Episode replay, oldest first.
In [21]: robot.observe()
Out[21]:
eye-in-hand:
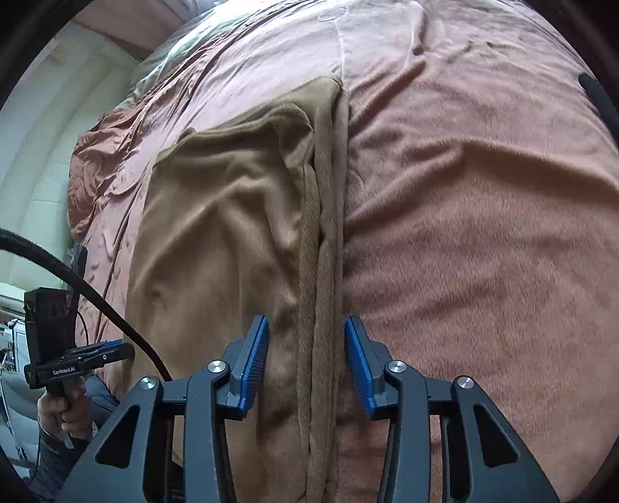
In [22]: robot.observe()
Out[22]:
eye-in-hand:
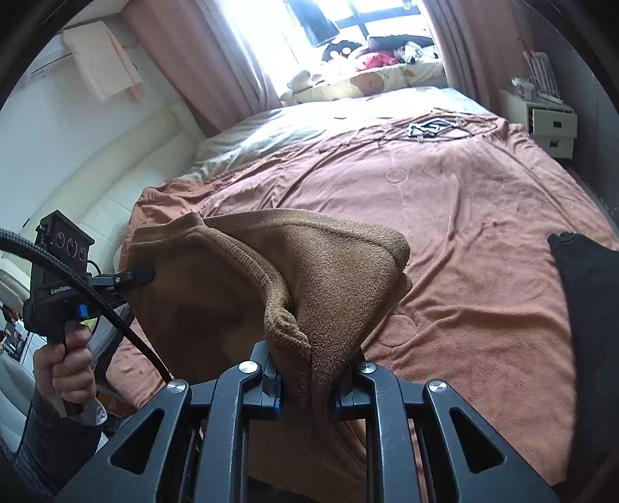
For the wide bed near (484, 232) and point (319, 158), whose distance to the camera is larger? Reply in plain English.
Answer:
Given the wide bed near (484, 232) and point (319, 158), the farther one from the lens is point (319, 158).
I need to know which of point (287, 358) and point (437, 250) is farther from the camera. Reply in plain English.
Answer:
Between point (287, 358) and point (437, 250), the object deeper in the scene is point (437, 250).
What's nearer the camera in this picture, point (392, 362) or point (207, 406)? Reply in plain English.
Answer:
For point (392, 362) versus point (207, 406), closer to the camera is point (207, 406).
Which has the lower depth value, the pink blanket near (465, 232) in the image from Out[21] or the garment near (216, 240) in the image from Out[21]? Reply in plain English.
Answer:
The pink blanket near (465, 232) in the image from Out[21] and the garment near (216, 240) in the image from Out[21] differ in depth, and the closer of them is the pink blanket.
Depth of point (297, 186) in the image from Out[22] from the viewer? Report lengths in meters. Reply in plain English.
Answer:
The z-distance from the camera to point (297, 186) in the image from Out[22] is 0.659 m.
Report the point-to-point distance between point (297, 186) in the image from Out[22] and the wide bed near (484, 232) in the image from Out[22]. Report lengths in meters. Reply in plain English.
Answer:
Measured point to point, point (297, 186) in the image from Out[22] and the wide bed near (484, 232) in the image from Out[22] are 0.493 m apart.
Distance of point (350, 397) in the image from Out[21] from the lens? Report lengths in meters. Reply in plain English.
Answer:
Measured from the camera, point (350, 397) in the image from Out[21] is 0.106 m away.
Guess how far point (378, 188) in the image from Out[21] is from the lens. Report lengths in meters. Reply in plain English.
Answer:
Along the camera's viewing axis, point (378, 188) in the image from Out[21] is 0.133 m out.
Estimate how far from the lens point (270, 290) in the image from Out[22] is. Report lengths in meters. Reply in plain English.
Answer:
The camera depth at point (270, 290) in the image from Out[22] is 0.107 m.
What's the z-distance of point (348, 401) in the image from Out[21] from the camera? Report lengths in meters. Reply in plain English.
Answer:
The distance between the lens and point (348, 401) in the image from Out[21] is 0.105 m.
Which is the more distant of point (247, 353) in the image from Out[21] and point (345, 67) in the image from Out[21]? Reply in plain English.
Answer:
Of the pair point (247, 353) in the image from Out[21] and point (345, 67) in the image from Out[21], the one farther out is point (345, 67) in the image from Out[21].
